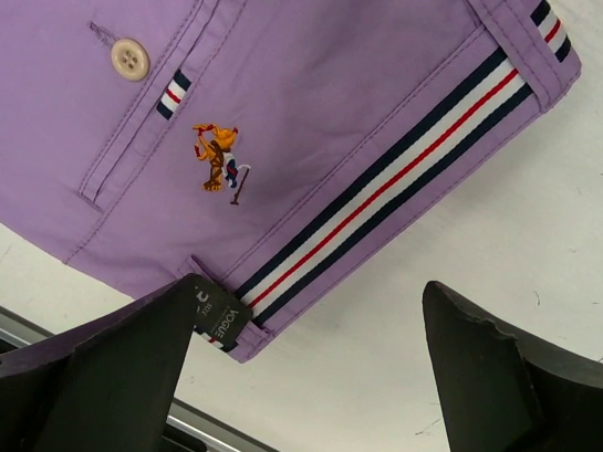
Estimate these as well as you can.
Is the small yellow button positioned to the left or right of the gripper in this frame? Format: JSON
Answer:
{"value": "left"}
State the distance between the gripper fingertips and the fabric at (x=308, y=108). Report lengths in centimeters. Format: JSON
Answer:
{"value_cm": 6}
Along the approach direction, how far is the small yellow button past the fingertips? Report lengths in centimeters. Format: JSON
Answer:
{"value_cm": 8}
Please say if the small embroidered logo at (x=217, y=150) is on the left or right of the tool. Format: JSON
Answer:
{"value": "left"}
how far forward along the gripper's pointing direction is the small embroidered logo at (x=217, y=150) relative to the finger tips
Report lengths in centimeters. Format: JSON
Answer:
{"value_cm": 6}
